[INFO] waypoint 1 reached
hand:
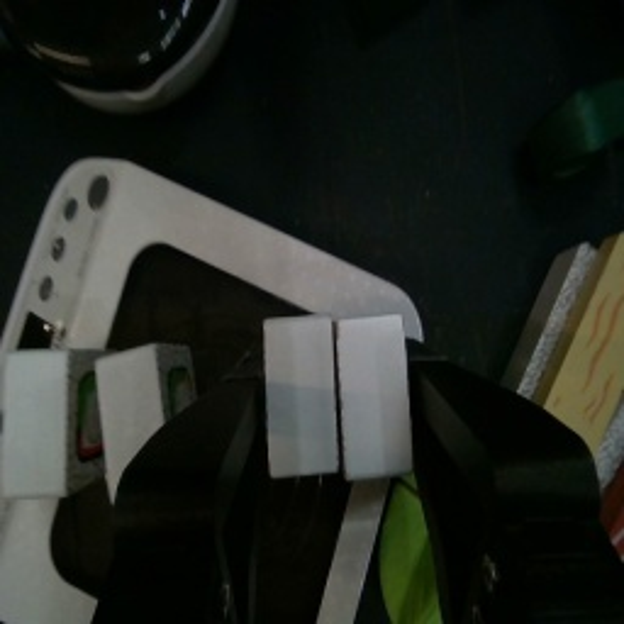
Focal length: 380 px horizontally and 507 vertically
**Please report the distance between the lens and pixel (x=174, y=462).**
0.076 meters

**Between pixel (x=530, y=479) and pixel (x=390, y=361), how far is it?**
0.046 meters

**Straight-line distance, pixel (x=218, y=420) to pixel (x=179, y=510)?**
0.022 meters

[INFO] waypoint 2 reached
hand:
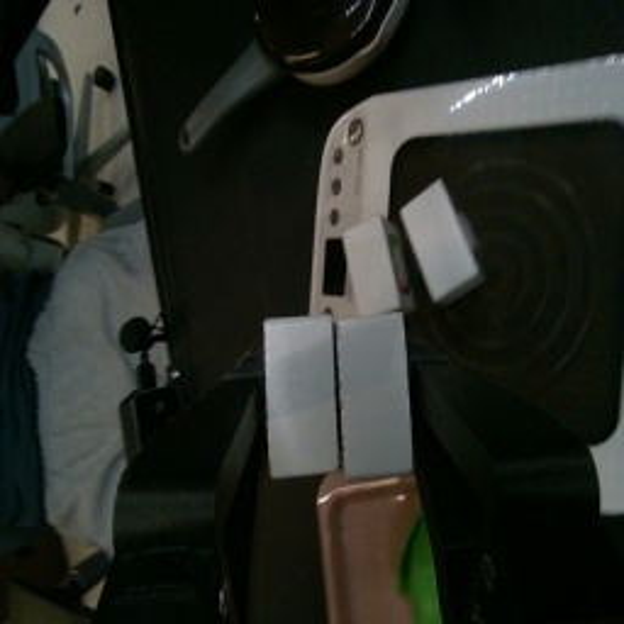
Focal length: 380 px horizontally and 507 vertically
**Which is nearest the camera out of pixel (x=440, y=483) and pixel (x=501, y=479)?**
pixel (x=501, y=479)

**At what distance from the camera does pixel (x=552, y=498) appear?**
0.071 meters

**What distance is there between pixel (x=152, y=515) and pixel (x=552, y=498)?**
0.075 meters

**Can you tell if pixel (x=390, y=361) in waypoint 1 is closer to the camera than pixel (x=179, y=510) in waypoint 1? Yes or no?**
no

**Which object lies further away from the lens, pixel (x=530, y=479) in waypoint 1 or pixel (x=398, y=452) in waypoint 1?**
pixel (x=398, y=452) in waypoint 1

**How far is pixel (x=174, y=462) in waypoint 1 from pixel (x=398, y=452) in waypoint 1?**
0.061 meters

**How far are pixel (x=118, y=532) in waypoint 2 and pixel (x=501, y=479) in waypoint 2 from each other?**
0.072 meters

